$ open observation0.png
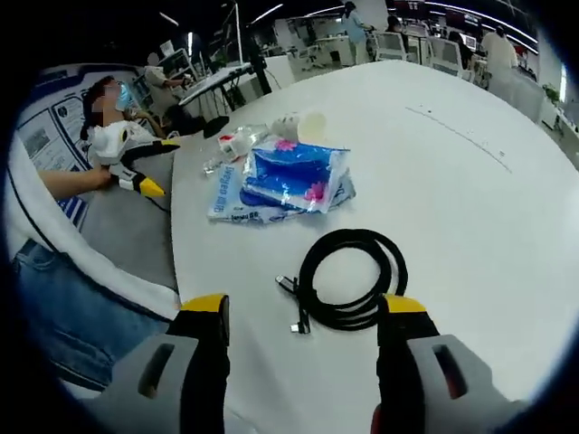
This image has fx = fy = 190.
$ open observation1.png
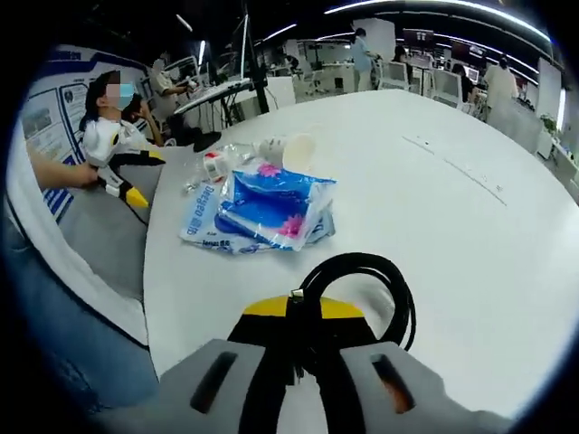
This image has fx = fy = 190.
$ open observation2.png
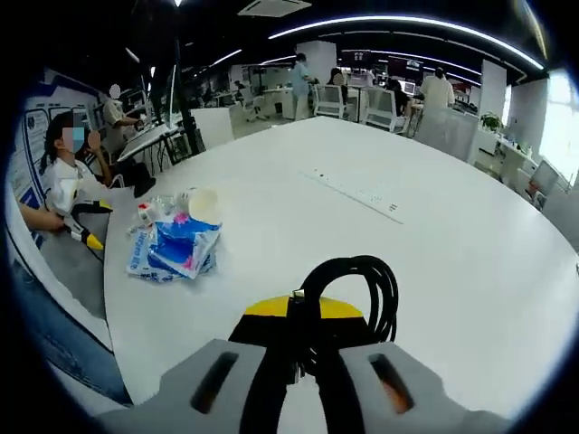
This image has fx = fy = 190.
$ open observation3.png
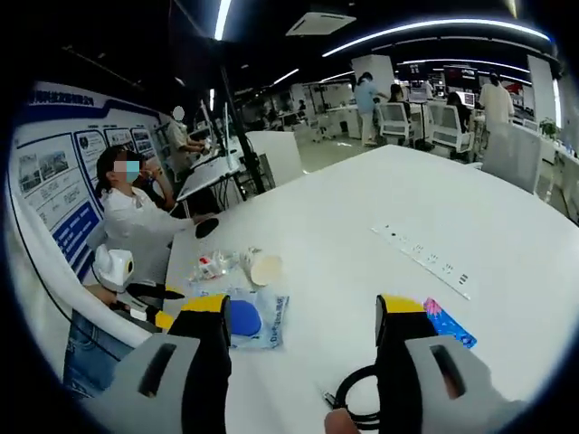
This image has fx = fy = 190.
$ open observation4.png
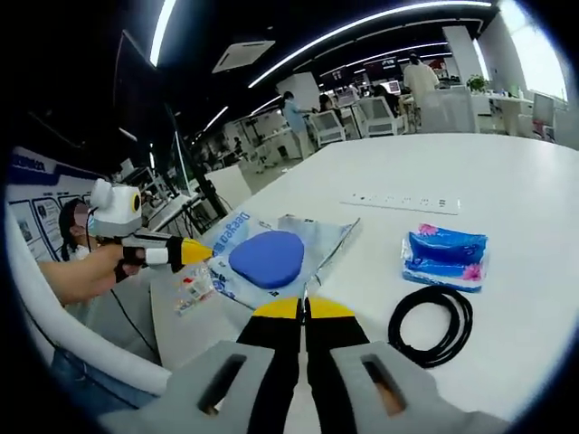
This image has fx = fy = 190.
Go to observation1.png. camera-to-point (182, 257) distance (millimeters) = 228
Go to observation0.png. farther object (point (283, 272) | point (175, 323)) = point (283, 272)
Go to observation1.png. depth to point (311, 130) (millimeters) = 448
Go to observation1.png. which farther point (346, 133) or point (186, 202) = point (346, 133)
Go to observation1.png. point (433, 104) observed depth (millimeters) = 598
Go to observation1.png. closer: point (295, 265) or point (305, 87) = point (295, 265)
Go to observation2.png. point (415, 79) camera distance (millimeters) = 2062
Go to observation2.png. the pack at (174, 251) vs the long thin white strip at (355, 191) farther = long thin white strip
